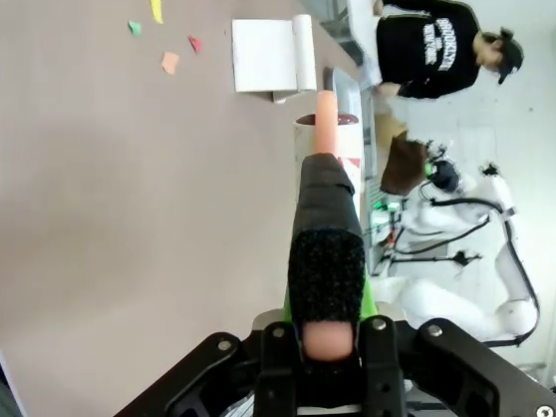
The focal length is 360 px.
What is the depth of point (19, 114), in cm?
18.4
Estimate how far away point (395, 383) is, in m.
0.082
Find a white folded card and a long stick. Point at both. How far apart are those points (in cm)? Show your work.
White folded card: pixel (269, 57), depth ≈ 47.0 cm
Long stick: pixel (326, 188), depth ≈ 11.8 cm
Offset in the image plane ≈ 19.9 cm
Depth offset = 47.0 - 11.8 = 35.2 cm
Total distance = √(offset in the image plane² + depth offset²) = √(19.9² + 35.2²) = 40.4 cm
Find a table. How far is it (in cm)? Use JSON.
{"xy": [84, 199], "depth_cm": 24.3}
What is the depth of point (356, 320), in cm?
9.7
